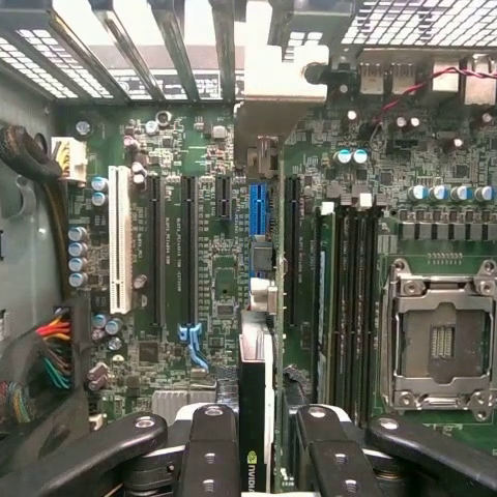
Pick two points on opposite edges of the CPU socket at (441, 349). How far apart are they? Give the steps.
Physical span ≈ 8.4 cm
Edge pixels: (440, 409), (443, 275)
Span in pixels = √((443 − 440)² + (409 − 275)²) = 134 px
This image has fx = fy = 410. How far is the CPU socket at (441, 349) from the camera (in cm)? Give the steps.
Depth = focal length × physical span / span in pixels = 410 × 8.4 / 134 = 25.7 cm
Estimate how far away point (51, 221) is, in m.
0.241
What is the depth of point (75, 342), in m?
0.231
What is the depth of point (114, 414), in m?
0.256
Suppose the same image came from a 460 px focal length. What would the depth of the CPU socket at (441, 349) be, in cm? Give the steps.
Depth = focal length × physical span / span in pixels = 460 × 8.4 / 134 = 28.8 cm
